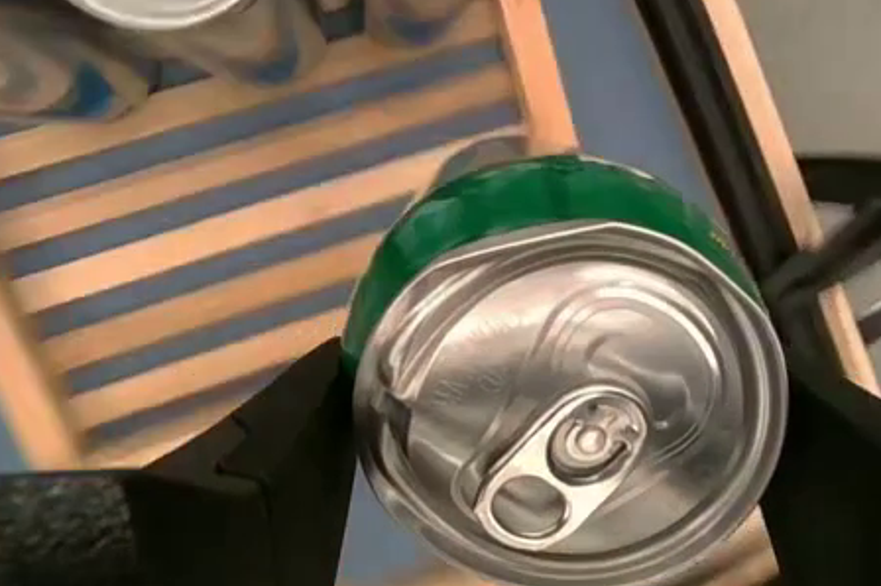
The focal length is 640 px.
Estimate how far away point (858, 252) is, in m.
0.256
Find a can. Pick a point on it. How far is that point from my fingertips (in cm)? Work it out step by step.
Where the fingertips would meet: pixel (544, 369), depth ≈ 10.9 cm
Can: pixel (563, 354), depth ≈ 7.6 cm
Ahead = object depth − fingertip depth = 7.6 − 10.9 = -3.3 cm
Right of the fingertips ≈ -0.1 cm
Down from the fingertips ≈ -0.7 cm
Straight-line distance = √(ahead² + right² + down²) = √((-3.3)² + (-0.1)² + (-0.7)²) = 3.4 cm
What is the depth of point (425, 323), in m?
0.076
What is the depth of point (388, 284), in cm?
8.2
